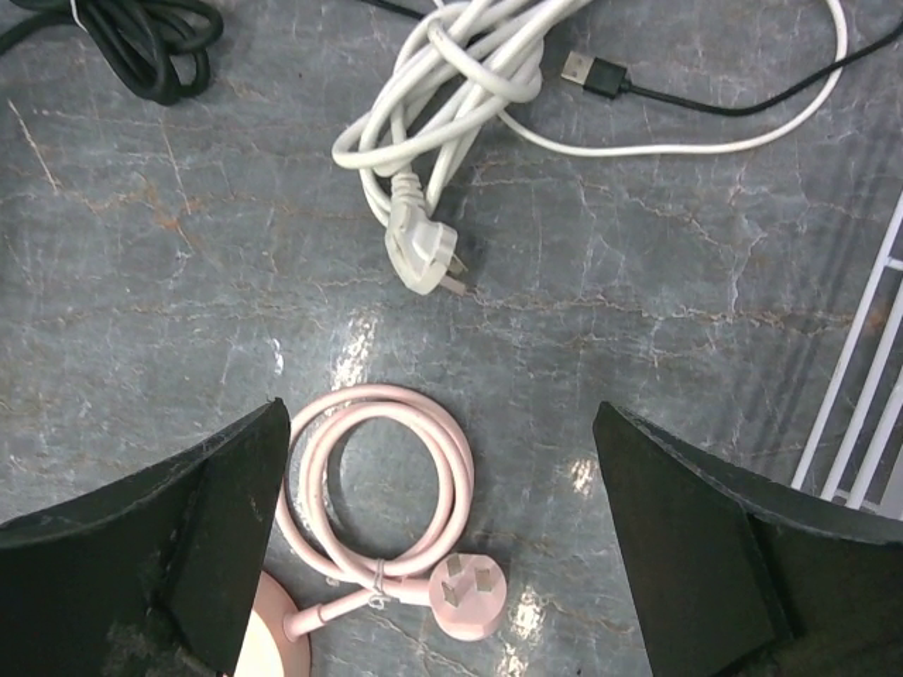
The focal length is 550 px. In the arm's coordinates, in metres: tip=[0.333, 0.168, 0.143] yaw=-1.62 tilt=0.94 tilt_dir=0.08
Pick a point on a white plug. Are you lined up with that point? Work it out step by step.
White plug: pixel (421, 243)
Going straight down, the gripper lands at: (489, 397)
Gap right in the picture: about -0.028 m
Gap up in the picture: about 0.071 m
Picture right, in the arm's axes = (cos(yaw), sin(yaw)) = (cos(-1.62), sin(-1.62)) = (-0.049, -0.999)
Picture up, in the arm's axes = (-sin(yaw), cos(yaw)) = (0.999, -0.049)
Move = gap right * picture right + gap up * picture up = -0.028 * (-0.049, -0.999) + 0.071 * (0.999, -0.049) = (0.072, 0.024) m
Goal = tip + move = (0.333, 0.168) + (0.072, 0.024) = (0.405, 0.192) m
Length of the move = sqrt(0.072^2 + 0.024^2) = 0.076 m
Lined up (within 0.02 m)? 0.076 >= 0.02, so no
